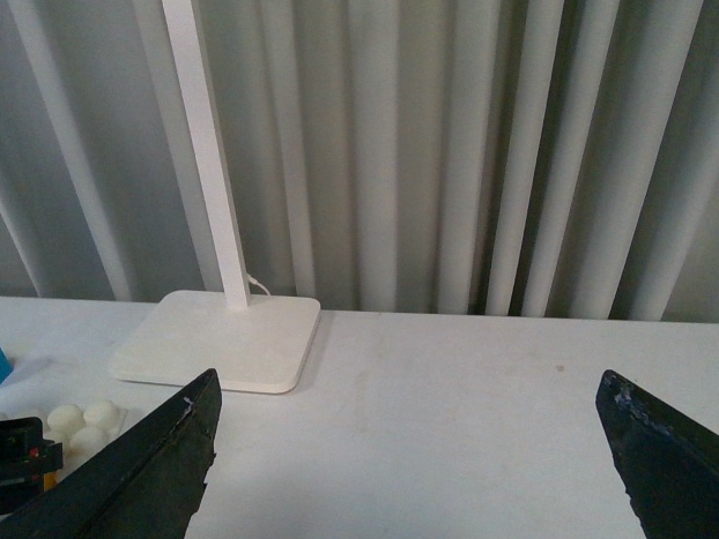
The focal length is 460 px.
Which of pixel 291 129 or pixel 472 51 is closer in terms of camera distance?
pixel 472 51

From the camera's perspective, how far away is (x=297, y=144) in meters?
0.54

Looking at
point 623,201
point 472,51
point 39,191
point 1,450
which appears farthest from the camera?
point 39,191

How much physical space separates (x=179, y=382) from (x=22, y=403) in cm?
16.2

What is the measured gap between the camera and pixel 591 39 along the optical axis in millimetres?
425

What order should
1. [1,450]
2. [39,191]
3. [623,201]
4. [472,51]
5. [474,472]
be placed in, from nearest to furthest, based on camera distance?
1. [1,450]
2. [474,472]
3. [472,51]
4. [623,201]
5. [39,191]

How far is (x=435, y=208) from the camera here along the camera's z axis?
583 mm

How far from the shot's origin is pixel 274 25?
1.595 ft

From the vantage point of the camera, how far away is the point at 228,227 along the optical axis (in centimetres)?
51.6

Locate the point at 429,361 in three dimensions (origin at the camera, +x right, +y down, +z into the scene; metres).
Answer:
(0.077, 0.102, 0.507)

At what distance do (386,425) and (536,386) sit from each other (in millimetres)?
164

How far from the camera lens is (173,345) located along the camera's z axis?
20.22 inches

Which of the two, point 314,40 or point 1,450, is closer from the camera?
point 1,450

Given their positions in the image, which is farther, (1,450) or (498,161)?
(498,161)

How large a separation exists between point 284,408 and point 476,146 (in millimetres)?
342

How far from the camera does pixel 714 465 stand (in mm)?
69

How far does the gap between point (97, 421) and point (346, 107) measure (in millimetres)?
410

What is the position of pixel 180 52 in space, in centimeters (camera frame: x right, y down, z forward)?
(-16.2, -19.7, 41.9)

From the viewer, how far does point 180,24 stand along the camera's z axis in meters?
0.41

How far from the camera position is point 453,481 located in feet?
1.23

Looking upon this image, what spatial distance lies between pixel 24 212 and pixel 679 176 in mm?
816

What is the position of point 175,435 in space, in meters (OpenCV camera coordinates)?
(-0.032, 0.029, 0.078)

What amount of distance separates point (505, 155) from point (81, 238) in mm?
584
